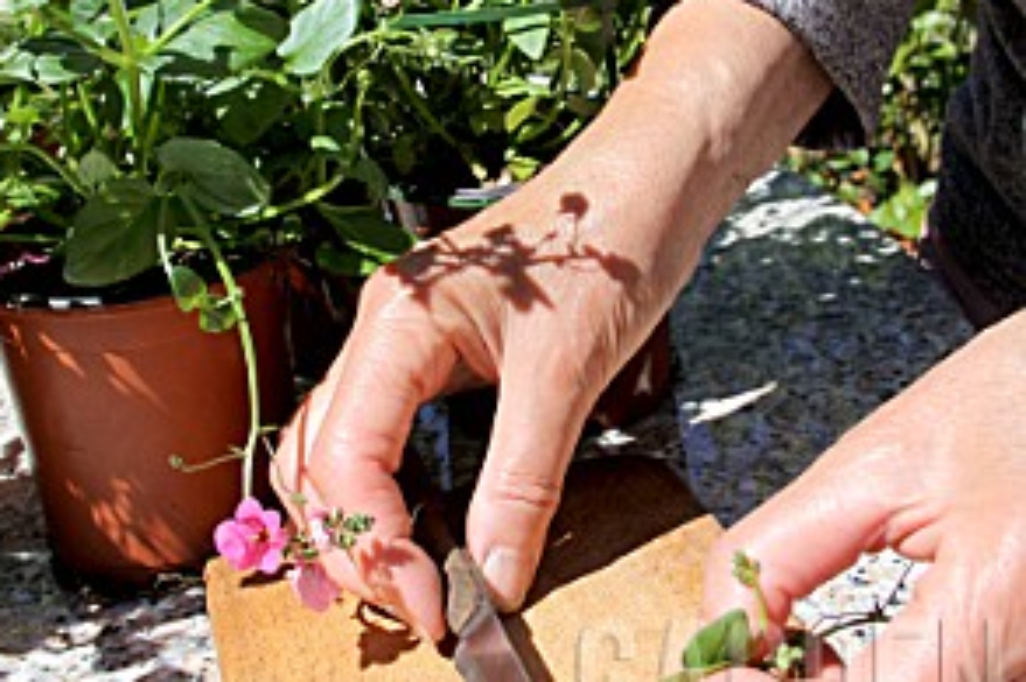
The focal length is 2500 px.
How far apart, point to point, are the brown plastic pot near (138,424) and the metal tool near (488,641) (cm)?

13.7 centimetres

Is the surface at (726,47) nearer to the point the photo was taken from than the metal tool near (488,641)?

no

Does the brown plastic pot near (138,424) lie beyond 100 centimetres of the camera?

no

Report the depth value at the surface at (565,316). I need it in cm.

74.2 centimetres

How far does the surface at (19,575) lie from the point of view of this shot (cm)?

81.6 centimetres

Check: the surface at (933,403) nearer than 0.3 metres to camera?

no

